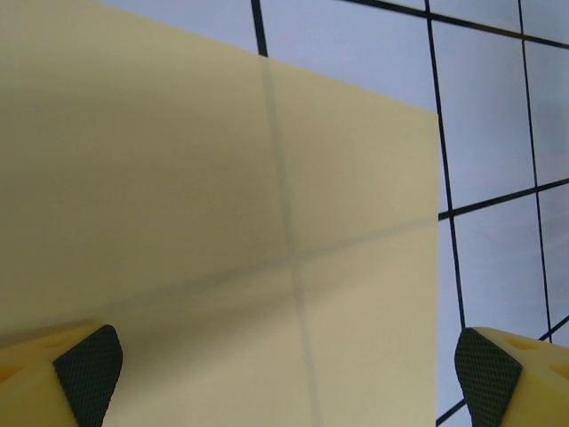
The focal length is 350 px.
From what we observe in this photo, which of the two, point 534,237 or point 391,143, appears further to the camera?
point 534,237

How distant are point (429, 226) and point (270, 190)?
9.1cm

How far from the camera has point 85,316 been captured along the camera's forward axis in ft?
0.306

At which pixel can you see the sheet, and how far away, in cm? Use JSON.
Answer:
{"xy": [222, 205], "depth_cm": 11.4}

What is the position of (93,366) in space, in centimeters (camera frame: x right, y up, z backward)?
(-4.5, -3.6, -8.2)

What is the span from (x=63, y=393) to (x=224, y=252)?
0.056 m

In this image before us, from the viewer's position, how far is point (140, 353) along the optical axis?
0.100 meters

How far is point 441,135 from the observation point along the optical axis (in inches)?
6.99

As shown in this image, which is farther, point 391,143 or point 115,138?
point 391,143

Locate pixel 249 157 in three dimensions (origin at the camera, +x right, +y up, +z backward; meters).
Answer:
(-0.011, 0.020, -0.120)

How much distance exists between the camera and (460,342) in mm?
91

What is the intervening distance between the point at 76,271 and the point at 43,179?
2.5 centimetres

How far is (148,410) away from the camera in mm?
101

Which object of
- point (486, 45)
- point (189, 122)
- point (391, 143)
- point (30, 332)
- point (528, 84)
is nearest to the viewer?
point (30, 332)

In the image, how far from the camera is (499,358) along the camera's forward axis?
75mm

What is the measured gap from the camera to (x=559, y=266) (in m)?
0.251

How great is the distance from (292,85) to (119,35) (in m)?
0.058

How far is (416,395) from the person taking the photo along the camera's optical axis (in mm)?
165
